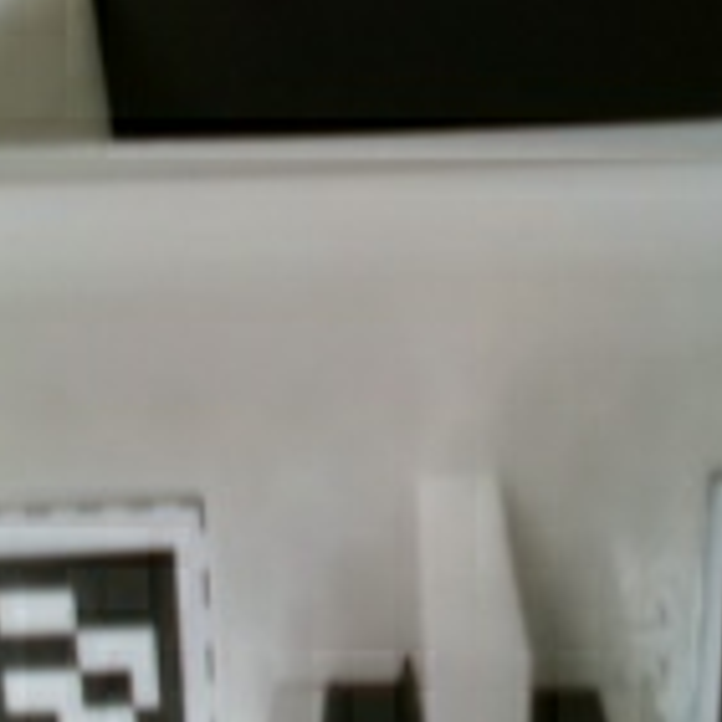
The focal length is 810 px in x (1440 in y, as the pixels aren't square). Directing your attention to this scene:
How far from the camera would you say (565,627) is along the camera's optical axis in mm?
109

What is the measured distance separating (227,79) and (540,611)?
6.6 cm

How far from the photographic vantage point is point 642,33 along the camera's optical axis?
12.3 cm

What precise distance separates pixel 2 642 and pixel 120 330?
3.1 cm

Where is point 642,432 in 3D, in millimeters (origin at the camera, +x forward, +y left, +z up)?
(103, -36, -5)

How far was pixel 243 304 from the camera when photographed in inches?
3.94

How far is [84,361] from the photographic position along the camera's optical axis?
0.102 metres

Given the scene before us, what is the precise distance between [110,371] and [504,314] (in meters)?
0.049

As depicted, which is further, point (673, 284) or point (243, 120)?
point (243, 120)

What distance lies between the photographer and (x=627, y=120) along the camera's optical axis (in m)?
0.126

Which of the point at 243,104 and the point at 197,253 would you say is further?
the point at 243,104

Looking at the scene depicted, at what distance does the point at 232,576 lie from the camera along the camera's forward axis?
108mm

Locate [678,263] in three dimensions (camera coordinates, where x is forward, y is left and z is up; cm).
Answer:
(9.8, -3.9, 0.7)

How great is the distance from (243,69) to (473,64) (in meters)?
0.036

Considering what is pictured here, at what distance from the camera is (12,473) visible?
0.346ft

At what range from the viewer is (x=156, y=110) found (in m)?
0.131

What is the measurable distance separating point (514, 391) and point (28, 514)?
0.206 ft

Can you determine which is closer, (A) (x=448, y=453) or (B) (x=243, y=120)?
(A) (x=448, y=453)

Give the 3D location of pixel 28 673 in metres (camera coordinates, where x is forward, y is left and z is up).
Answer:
(0.111, 0.044, -0.023)

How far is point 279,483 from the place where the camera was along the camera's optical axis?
0.344 ft

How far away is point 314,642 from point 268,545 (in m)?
0.010
